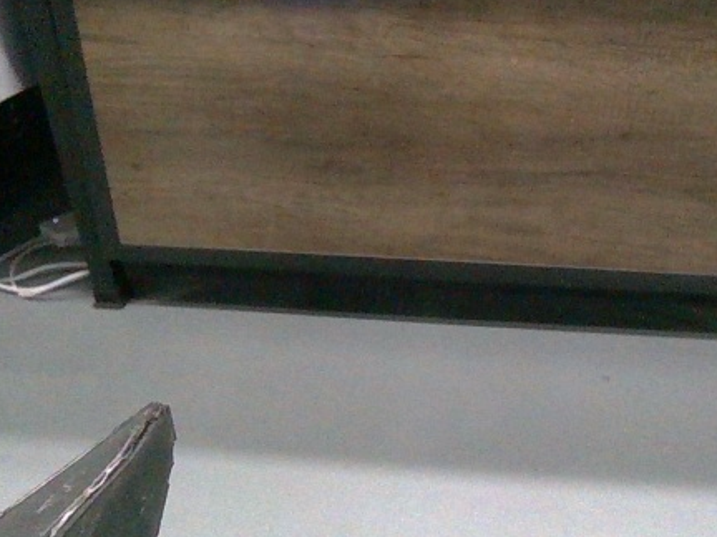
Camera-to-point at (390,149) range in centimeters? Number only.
90
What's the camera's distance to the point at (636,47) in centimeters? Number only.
79
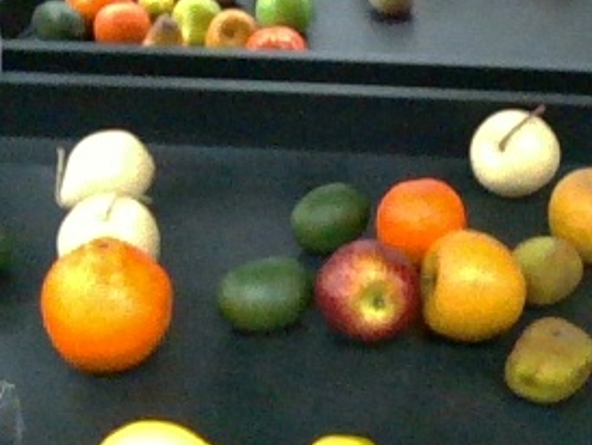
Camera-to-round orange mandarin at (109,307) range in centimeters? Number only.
63
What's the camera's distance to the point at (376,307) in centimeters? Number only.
66
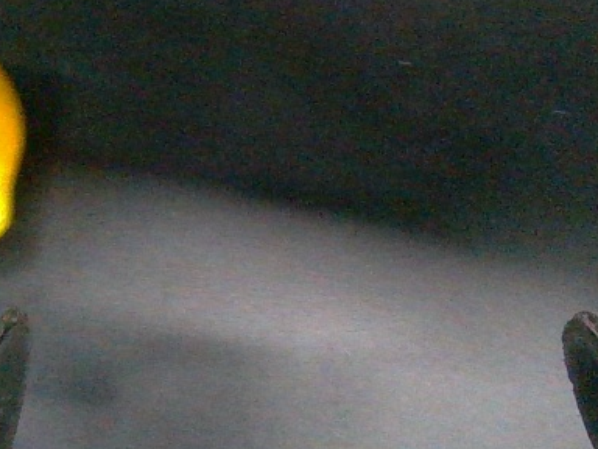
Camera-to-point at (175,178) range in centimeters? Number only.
19
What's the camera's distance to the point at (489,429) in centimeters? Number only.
19
